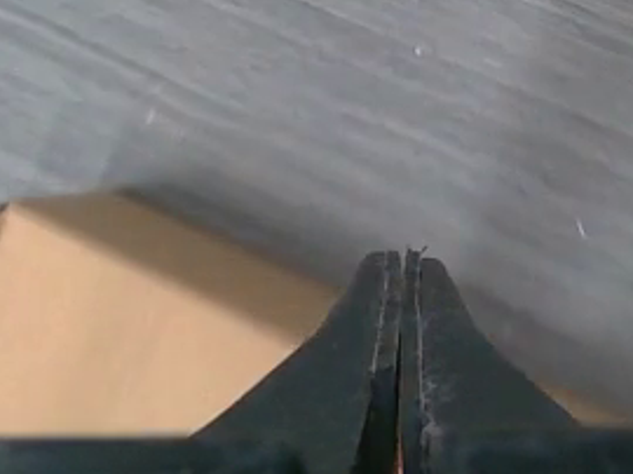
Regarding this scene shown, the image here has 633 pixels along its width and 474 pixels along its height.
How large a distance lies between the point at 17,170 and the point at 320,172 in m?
0.104

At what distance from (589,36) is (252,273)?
0.383ft

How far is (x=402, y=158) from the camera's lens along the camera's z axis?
27.1cm

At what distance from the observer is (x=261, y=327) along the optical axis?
8.94 inches

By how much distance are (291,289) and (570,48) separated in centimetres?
10.5

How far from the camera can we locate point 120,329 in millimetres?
237

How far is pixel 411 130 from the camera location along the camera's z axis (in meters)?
0.270

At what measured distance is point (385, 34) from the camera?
0.269m

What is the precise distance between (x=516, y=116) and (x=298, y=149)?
0.067m

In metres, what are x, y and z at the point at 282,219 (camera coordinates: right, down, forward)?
(-0.010, -0.006, 0.285)

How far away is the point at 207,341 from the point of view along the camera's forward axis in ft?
0.755

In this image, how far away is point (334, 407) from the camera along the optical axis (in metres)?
0.086

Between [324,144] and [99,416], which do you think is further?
[324,144]

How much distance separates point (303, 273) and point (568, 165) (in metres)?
0.086

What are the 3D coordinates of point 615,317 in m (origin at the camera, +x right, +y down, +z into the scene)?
(0.085, 0.023, 0.257)

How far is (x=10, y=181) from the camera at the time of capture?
31.3cm

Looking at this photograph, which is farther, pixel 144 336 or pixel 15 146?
pixel 15 146

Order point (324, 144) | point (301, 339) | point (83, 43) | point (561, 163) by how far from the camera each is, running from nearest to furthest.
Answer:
point (301, 339)
point (561, 163)
point (324, 144)
point (83, 43)

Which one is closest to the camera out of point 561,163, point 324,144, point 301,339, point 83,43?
point 301,339

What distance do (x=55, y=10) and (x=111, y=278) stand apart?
111 millimetres

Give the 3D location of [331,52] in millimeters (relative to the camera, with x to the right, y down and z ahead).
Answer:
(5, -55, 275)

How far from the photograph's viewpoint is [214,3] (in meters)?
0.284
